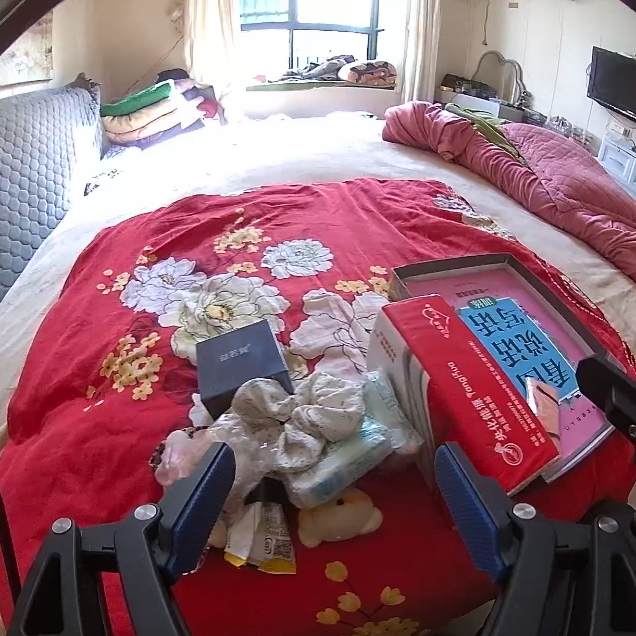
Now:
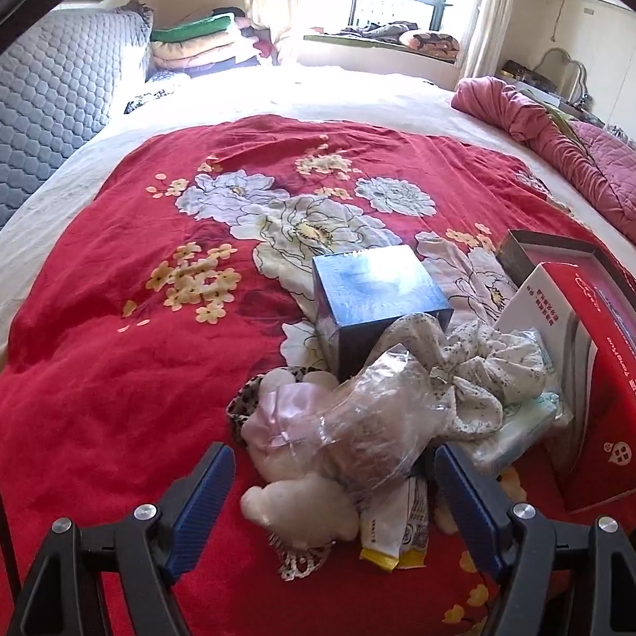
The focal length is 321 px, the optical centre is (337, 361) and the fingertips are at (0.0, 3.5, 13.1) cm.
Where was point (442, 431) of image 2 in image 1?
[273, 467]
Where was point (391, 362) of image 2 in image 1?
[223, 421]
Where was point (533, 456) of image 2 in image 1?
[403, 478]
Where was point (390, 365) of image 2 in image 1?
[223, 423]
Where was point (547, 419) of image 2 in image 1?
[375, 450]
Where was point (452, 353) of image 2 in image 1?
[282, 407]
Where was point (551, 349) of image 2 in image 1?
[395, 383]
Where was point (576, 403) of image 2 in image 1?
[423, 429]
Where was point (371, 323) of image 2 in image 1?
[223, 393]
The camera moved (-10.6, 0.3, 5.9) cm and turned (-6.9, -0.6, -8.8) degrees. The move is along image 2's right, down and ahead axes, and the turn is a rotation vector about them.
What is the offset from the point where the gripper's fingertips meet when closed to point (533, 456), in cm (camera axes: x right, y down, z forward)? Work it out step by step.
In image 1: (403, 478)
Lens distortion: too large to triangulate
Depth by eye ≈ 20.5 cm
Right of the camera ≈ 15.0 cm
Down from the camera ≈ 7.3 cm
Offset = (right, down, depth) − fingertips = (15.0, 7.3, 20.5) − (0.0, 3.5, 13.1) = (15.0, 3.8, 7.4) cm
Between the fingers? no
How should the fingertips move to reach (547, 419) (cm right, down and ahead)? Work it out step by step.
In image 1: (375, 450)
Lens distortion: too large to triangulate
Depth by eye ≈ 16.0 cm
Right of the camera ≈ 12.6 cm
Down from the camera ≈ 3.5 cm
Offset = (right, down, depth) − fingertips = (12.6, 3.5, 16.0) − (0.0, 3.5, 13.1) = (12.6, 0.0, 2.9) cm
Between the fingers? no
